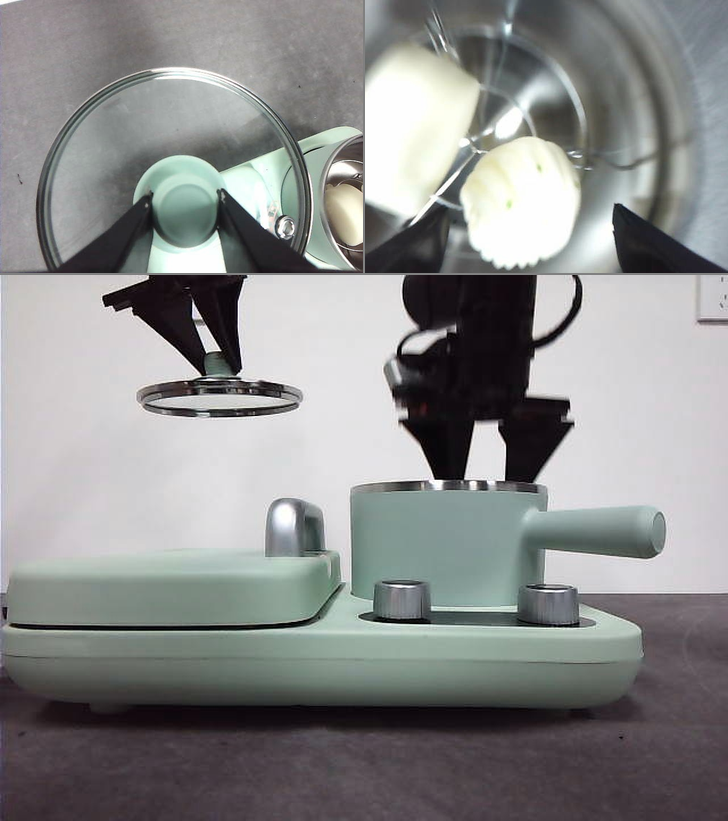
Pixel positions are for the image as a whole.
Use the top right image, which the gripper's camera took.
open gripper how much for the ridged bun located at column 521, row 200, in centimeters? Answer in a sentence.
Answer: The span of the ridged bun located at column 521, row 200 from edge to edge is 5.1 centimeters.
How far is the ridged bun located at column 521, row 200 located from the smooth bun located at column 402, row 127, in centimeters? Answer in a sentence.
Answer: The Euclidean distance from the ridged bun located at column 521, row 200 to the smooth bun located at column 402, row 127 measures 5.2 centimeters.
